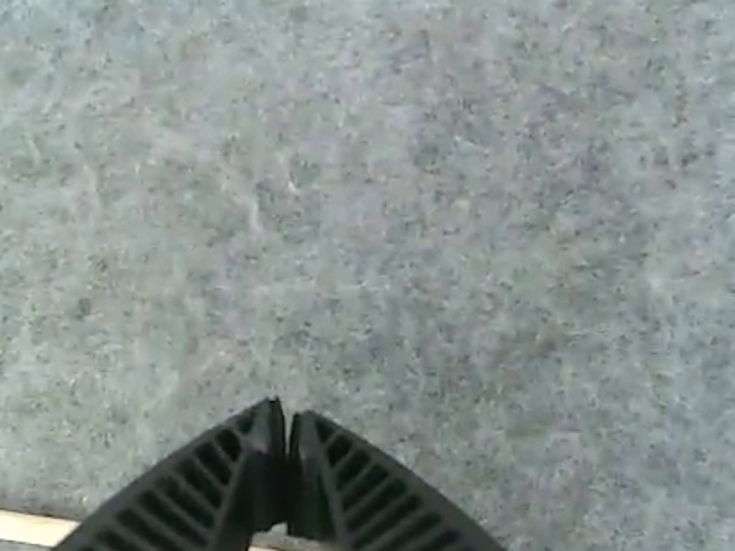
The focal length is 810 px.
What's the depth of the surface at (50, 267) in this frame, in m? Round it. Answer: around 0.18 meters
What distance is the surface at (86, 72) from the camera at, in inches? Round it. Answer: around 8 inches
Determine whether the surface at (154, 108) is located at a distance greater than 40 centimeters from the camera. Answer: nope
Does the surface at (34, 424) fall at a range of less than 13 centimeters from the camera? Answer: nope
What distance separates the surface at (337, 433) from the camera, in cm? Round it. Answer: around 12 centimeters
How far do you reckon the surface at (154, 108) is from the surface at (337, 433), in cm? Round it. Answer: around 10 centimeters
